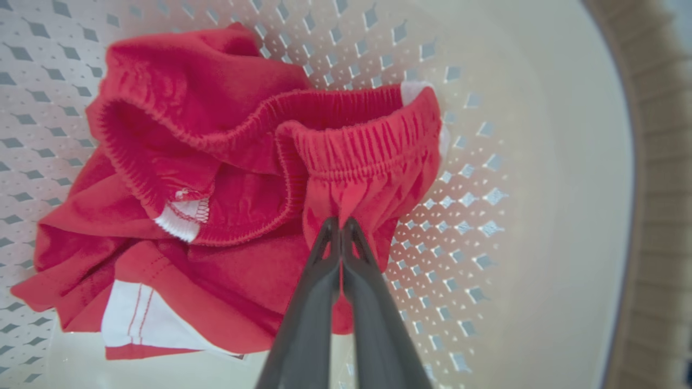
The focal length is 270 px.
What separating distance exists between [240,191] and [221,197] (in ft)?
0.05

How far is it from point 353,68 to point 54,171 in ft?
0.60

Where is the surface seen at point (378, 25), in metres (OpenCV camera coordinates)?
(0.013, -0.071, 0.101)

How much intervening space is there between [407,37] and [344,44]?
0.098 ft

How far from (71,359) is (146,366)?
0.06 meters

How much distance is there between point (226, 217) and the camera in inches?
6.22

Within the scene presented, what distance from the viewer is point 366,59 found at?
11.7 cm

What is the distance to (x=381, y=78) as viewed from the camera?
12.1 cm

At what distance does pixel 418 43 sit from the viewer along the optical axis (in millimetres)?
99

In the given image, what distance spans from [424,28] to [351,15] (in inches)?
1.19

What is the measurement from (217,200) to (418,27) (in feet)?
0.46

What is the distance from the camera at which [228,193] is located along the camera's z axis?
0.520 feet

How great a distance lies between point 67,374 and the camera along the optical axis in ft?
0.59

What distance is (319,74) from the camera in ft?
0.45

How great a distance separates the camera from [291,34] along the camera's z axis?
122mm

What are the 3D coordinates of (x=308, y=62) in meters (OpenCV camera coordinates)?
(-0.019, -0.073, 0.133)

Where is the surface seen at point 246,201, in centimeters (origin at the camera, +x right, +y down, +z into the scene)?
(-5.9, -0.2, 15.5)

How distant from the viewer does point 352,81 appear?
13.2 cm
